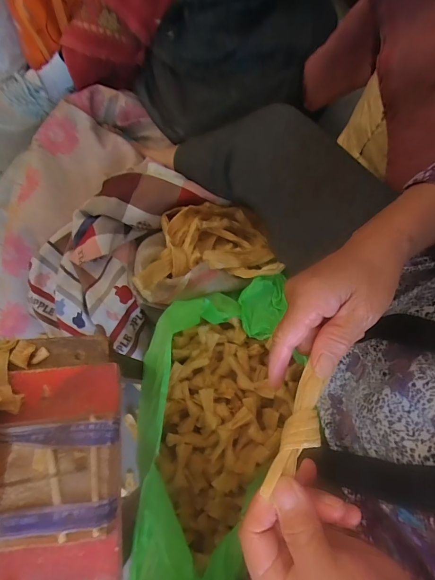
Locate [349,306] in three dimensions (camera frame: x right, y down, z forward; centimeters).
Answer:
(9.4, 1.2, 24.2)

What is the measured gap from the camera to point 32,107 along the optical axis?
824mm

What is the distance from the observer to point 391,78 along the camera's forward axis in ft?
1.551

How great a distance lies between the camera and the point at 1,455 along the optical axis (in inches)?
10.05

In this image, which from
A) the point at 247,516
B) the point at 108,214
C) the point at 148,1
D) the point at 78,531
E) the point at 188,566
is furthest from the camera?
the point at 148,1

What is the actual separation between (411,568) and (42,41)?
1.154 m

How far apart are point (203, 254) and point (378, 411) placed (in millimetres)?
355

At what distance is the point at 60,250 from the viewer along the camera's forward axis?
26.77 inches

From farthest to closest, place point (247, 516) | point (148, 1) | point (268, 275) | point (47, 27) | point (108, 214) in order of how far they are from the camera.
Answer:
point (47, 27)
point (148, 1)
point (108, 214)
point (268, 275)
point (247, 516)

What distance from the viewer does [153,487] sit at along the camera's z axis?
36.8 centimetres

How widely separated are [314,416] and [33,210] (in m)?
0.673

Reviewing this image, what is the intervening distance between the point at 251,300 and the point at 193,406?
176 mm

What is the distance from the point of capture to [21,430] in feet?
0.878

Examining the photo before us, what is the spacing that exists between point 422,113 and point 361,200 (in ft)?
0.483

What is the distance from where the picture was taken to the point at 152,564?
35.9cm

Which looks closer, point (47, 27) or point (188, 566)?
point (188, 566)

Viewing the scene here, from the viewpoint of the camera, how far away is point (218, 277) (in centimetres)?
56.6

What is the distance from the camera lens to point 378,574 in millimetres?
197

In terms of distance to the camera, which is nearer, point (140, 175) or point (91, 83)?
point (140, 175)

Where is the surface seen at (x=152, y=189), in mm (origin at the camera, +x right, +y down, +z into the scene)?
(-124, -191, 652)

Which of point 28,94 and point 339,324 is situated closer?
point 339,324

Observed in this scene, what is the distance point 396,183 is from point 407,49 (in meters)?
0.175

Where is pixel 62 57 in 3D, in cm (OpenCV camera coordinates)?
(-35.7, -53.3, 78.6)
